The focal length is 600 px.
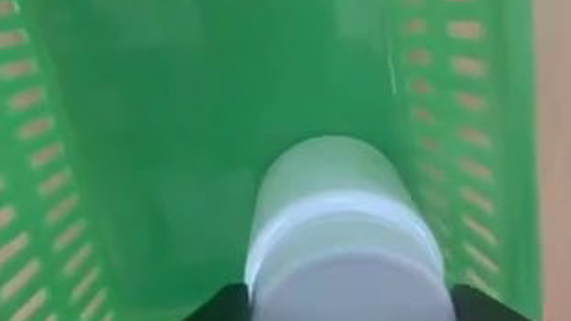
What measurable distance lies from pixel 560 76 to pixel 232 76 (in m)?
0.089

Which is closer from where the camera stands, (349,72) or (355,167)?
(355,167)

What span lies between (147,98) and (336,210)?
7.5cm

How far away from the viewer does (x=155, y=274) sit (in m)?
0.177

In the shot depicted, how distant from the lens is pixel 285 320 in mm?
95

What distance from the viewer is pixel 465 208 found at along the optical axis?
0.172 meters

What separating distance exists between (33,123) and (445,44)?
0.356ft

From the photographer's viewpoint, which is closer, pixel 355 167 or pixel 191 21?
pixel 355 167

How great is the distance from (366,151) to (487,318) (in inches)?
3.01

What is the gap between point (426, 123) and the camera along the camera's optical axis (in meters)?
0.167

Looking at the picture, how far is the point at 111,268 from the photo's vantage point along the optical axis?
17.6 cm

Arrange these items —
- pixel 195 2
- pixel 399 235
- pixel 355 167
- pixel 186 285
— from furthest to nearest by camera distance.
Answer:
pixel 186 285
pixel 195 2
pixel 355 167
pixel 399 235

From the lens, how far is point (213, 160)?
16.6 centimetres

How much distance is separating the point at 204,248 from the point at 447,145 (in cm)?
7.6

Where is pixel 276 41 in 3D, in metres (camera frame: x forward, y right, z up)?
(0.159, -0.002, 0.031)

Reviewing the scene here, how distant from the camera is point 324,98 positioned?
164 mm

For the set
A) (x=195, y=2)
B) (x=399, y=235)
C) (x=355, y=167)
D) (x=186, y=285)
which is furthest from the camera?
(x=186, y=285)

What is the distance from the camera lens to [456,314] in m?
0.094

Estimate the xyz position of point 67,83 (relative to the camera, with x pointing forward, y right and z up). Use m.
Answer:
(0.159, -0.057, 0.020)

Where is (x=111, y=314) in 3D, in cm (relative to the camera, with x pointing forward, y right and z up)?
(17.8, -5.3, -4.7)

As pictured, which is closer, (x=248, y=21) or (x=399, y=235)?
(x=399, y=235)

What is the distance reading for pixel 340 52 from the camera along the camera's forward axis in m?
0.160

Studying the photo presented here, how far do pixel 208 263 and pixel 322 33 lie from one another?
73 mm
